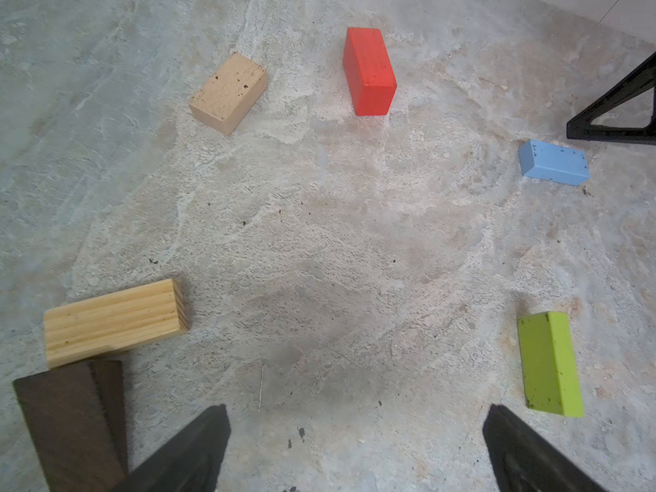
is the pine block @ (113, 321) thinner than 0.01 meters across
no
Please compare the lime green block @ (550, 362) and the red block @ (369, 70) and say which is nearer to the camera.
the lime green block
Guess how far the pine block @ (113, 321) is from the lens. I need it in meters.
0.148 meters
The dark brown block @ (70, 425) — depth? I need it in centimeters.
13.0 centimeters
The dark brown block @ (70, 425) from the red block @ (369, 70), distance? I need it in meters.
0.276 meters
